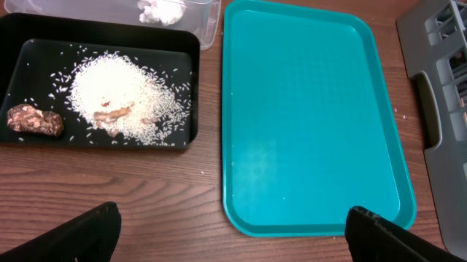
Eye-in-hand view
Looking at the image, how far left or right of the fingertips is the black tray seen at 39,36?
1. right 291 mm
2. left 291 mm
2

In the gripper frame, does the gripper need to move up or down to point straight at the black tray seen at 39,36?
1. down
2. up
2

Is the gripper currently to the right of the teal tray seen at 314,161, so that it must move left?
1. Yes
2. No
2

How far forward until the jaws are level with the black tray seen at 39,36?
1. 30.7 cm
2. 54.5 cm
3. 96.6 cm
1

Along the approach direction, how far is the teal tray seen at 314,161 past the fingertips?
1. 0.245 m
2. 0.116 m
1

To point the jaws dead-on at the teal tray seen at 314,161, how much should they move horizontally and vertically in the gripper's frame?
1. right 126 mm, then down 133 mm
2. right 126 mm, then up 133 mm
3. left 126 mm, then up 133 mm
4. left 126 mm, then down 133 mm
1

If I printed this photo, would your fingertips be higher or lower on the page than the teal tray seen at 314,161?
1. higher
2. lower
2

